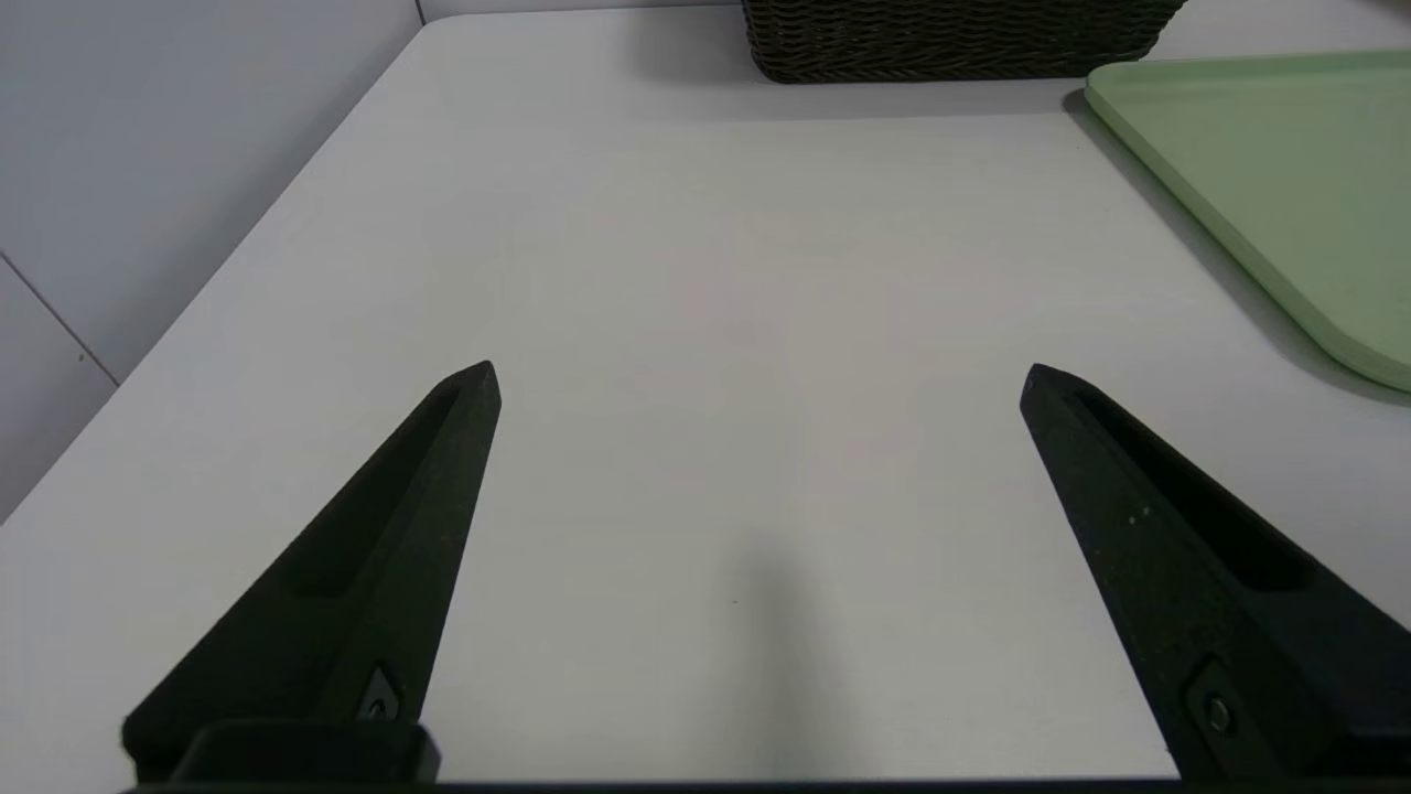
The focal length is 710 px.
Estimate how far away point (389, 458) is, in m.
0.093
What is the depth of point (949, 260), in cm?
29.8
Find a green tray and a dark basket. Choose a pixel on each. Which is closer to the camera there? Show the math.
Green tray: at (1271, 136), depth ≈ 35.9 cm
Dark basket: at (820, 40), depth ≈ 40.9 cm
Depths: 35.9 < 40.9
Answer: green tray
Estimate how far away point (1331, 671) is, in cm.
6.5
